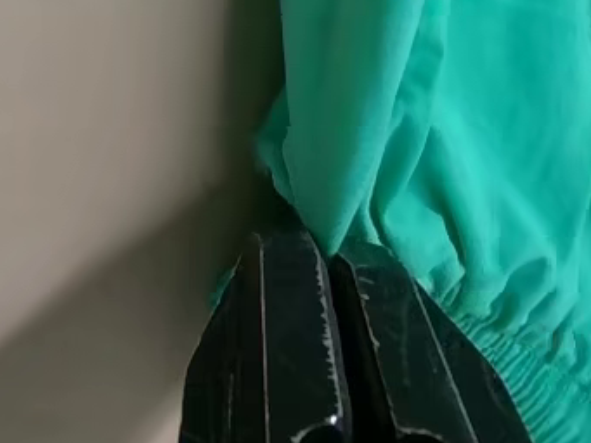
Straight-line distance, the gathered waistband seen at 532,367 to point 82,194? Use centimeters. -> 8.8
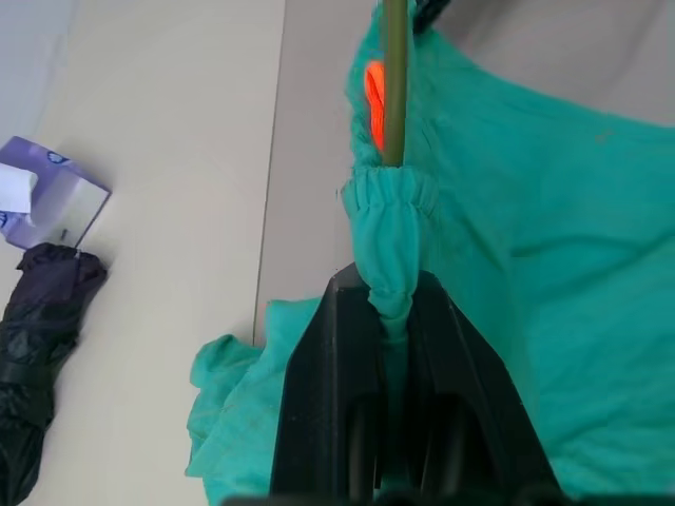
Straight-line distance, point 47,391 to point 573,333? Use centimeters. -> 44.2
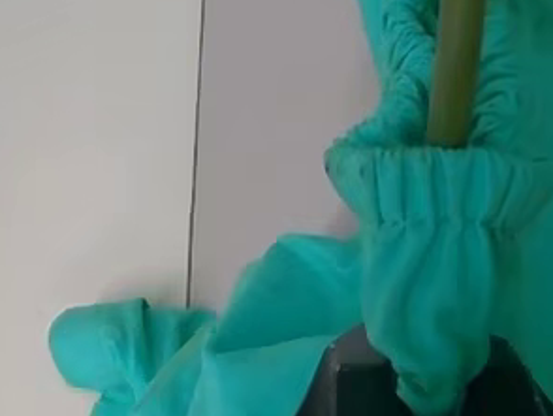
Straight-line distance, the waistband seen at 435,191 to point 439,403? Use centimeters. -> 1.9
